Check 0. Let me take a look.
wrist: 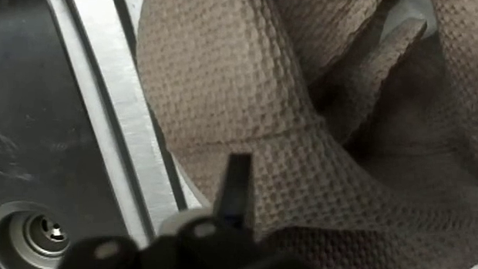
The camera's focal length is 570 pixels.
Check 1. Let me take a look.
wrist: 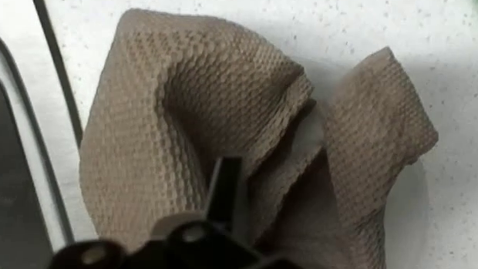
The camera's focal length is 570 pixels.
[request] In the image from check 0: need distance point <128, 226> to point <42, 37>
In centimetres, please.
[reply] Close to 16.5 cm.
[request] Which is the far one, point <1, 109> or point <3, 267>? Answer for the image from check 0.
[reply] Point <3, 267> sits farther back.
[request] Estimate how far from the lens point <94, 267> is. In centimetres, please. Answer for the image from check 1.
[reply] Depth: 10.8 cm.
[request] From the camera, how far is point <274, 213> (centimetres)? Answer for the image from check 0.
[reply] It's 19.4 cm away.
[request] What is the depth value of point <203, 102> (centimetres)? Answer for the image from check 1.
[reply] Estimated at 30.6 cm.
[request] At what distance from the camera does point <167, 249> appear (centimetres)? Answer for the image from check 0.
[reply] Roughly 12.0 cm from the viewpoint.
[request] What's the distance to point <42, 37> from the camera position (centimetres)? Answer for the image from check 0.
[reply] Around 45.9 cm.
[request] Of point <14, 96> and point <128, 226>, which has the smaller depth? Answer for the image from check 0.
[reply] Point <128, 226> is the nearer one.
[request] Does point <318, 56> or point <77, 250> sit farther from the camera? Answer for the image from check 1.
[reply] Probably point <318, 56>.
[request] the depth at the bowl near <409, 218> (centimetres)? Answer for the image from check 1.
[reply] Close to 42.4 cm.
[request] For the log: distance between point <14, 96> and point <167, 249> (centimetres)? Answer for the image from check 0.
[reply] Around 42.0 cm.
